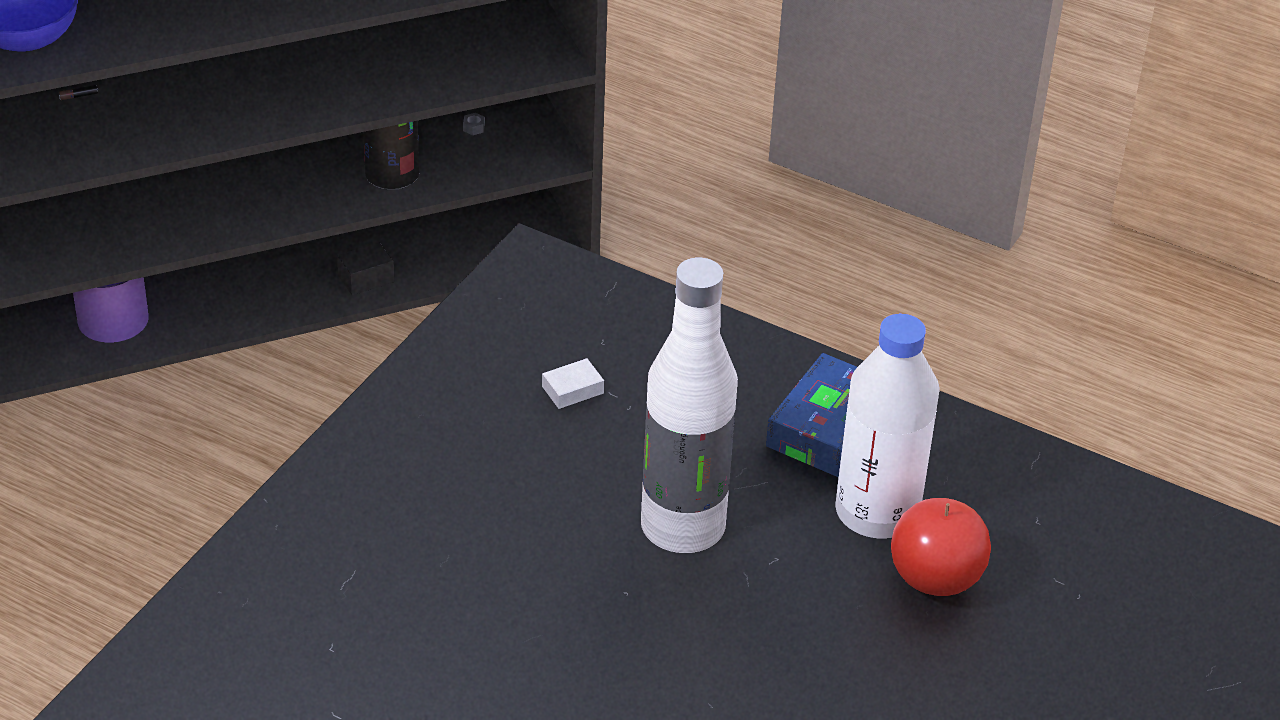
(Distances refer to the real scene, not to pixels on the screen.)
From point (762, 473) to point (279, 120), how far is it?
127.9 centimetres

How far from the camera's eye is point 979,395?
3.08 meters

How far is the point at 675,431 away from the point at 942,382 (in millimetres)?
1452

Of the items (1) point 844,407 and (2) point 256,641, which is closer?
(2) point 256,641

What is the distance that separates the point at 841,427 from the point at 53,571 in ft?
4.23

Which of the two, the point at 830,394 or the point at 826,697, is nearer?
the point at 826,697

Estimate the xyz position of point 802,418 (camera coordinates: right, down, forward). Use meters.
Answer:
(0.117, 0.042, 1.822)

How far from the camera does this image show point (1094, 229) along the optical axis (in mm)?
3322

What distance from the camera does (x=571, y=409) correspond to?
1862 millimetres

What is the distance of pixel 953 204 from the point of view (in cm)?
327.9

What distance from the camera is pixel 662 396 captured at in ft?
5.48

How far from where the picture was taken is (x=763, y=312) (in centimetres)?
317.7

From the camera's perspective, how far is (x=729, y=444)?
67.38 inches

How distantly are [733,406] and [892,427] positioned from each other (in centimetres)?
10.9

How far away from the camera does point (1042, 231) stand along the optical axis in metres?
3.31

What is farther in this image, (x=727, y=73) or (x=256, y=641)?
(x=727, y=73)

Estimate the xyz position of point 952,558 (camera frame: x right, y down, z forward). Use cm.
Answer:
(20.9, 13.3, 169.7)
